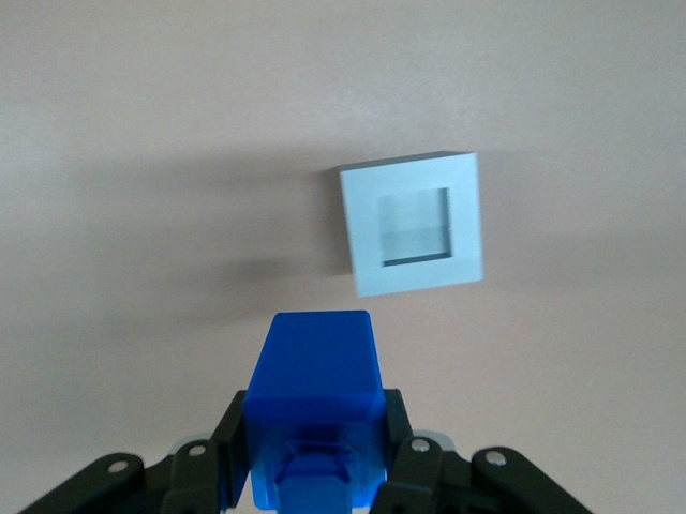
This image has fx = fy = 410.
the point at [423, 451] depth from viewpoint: 10.2 cm.
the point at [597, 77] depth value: 33.6 cm.
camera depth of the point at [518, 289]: 38.0 cm.
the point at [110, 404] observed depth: 39.4 cm.
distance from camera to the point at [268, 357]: 15.6 cm.
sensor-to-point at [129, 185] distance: 34.4 cm.
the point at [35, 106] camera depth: 32.5 cm.
